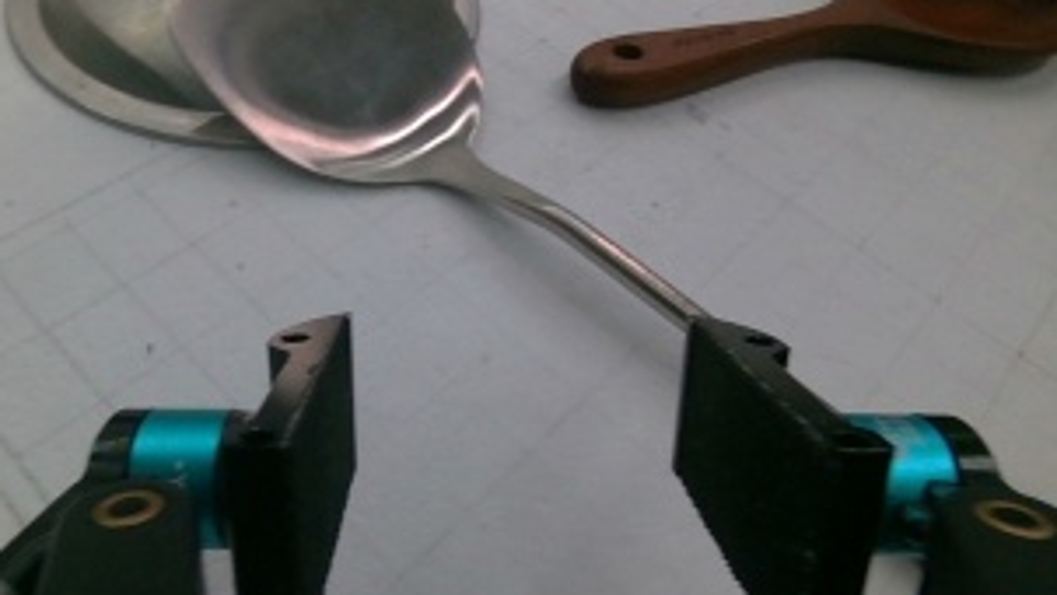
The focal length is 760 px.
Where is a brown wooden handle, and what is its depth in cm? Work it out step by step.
Pixel: (638, 68)
Opposite edges: (697, 28), (706, 87)
Apparent span = sqrt((706 - 697)**2 + (87 - 28)**2) = 60 px
Real span ~ 1.9 cm
Depth = focal length * real span / apparent span = 760 * 1.9 / 60 = 24.1 cm
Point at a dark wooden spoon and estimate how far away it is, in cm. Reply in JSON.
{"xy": [946, 5], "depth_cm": 27.0}
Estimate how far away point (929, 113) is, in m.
0.255
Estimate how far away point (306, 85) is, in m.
0.211
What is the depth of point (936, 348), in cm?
19.6
